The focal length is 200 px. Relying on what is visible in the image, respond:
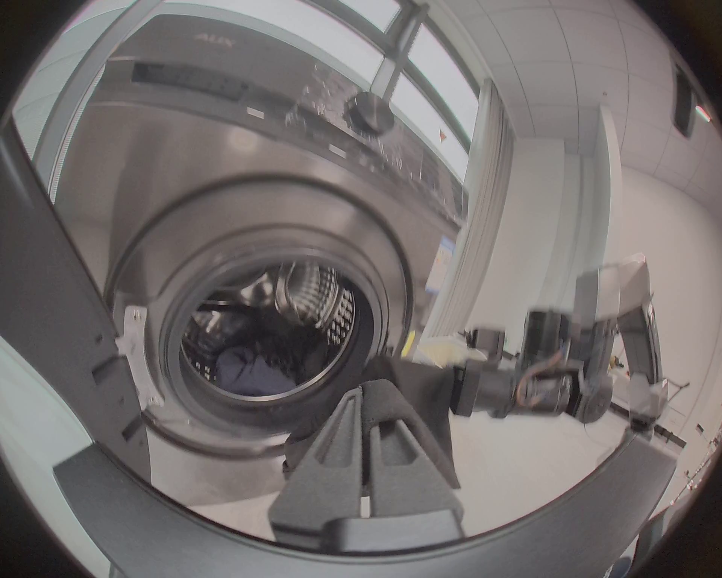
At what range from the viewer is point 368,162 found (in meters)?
0.200

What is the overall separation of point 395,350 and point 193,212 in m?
0.379

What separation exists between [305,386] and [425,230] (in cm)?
37.8

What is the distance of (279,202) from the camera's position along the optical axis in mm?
174

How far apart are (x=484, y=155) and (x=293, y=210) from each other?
6.489 feet

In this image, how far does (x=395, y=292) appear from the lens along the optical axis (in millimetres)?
321

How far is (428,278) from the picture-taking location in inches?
13.96

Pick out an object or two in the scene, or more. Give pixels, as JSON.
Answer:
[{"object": "garment", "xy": [422, 391]}]

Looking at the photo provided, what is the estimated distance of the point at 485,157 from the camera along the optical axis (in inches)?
53.32

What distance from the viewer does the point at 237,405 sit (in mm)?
270

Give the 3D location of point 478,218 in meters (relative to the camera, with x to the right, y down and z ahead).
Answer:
(1.081, -0.636, 1.557)

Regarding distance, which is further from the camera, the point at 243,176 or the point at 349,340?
the point at 349,340

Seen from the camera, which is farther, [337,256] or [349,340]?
[349,340]

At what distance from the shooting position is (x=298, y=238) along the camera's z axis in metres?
0.199

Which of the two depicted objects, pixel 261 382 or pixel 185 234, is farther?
pixel 261 382

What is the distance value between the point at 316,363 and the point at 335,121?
440 millimetres

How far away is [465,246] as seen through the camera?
1.511m

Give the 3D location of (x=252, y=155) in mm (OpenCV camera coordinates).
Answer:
(-95, -116, 138)
